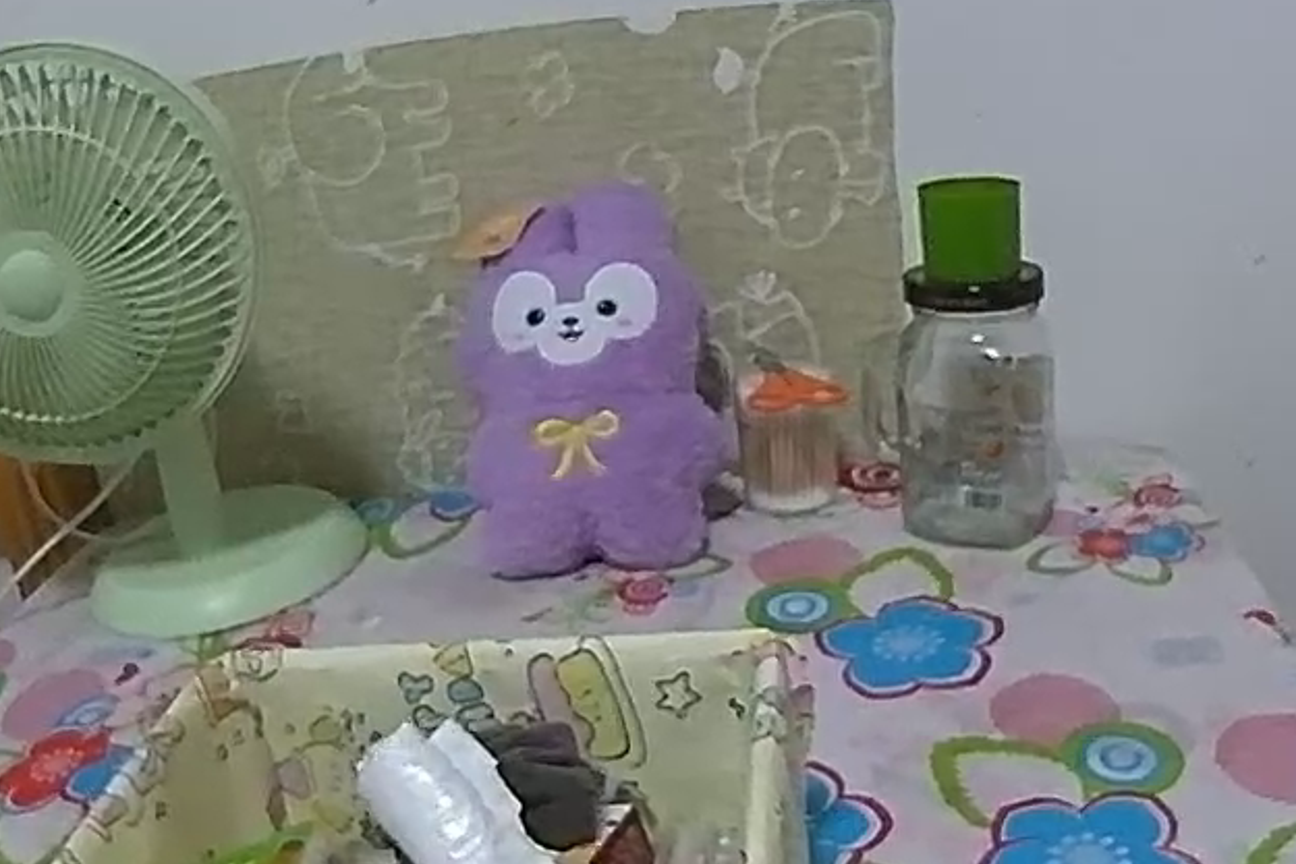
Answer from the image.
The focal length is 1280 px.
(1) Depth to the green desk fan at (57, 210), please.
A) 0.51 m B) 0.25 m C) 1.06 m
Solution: A)
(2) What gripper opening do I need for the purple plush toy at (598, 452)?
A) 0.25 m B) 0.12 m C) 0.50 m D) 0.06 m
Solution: B)
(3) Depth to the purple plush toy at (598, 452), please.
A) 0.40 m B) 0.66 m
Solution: B)
